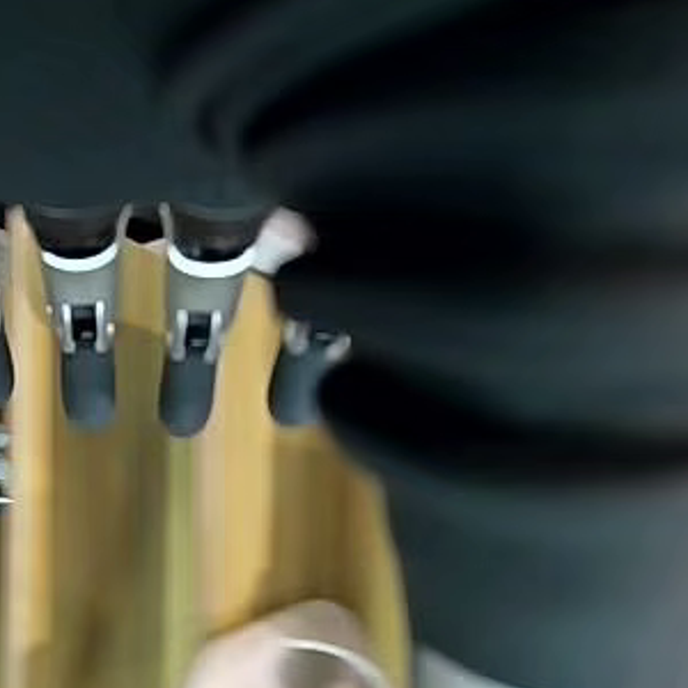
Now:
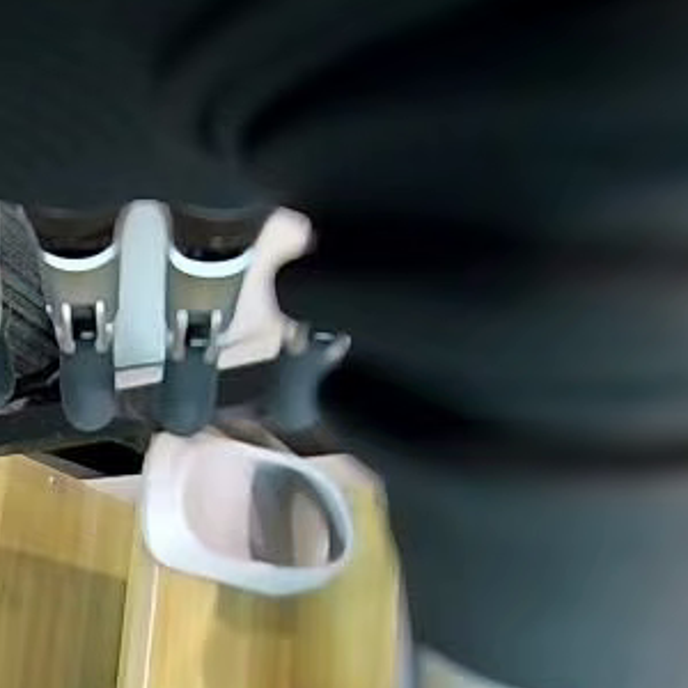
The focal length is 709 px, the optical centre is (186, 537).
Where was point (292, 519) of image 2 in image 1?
hidden
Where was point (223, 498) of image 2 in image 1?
hidden
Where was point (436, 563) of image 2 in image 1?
on the gripper
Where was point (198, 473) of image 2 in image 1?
hidden
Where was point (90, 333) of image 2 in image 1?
on the gripper
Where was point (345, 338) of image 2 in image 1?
on the gripper
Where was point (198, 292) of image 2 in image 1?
on the gripper
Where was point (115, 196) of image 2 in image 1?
on the gripper
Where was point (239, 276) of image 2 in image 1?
on the gripper
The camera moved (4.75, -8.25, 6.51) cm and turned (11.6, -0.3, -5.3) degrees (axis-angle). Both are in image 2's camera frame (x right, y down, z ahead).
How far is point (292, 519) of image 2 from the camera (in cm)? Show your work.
In image 1: hidden, so can't triangulate
Depth ≈ 50.2 cm
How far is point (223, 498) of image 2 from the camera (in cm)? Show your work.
In image 1: hidden, so can't triangulate
Depth ≈ 44.2 cm
